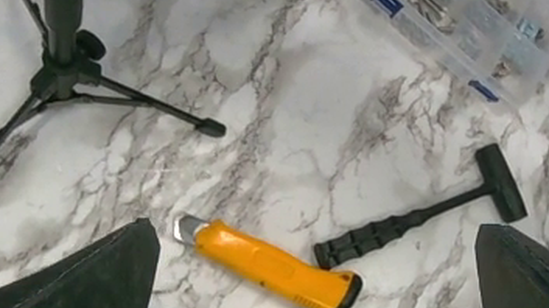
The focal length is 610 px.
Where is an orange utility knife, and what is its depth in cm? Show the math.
Location: (327, 293)
Opposite edges: (176, 232), (354, 301)
Size in pixels = sqrt((354 - 176)^2 + (301 - 232)^2) = 191 px
Actual size ≈ 13.8 cm
Distance = focal length * actual size / size in pixels = 610 * 13.8 / 191 = 44.1 cm
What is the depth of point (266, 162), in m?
0.477
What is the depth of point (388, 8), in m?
0.532
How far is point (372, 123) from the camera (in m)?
0.528
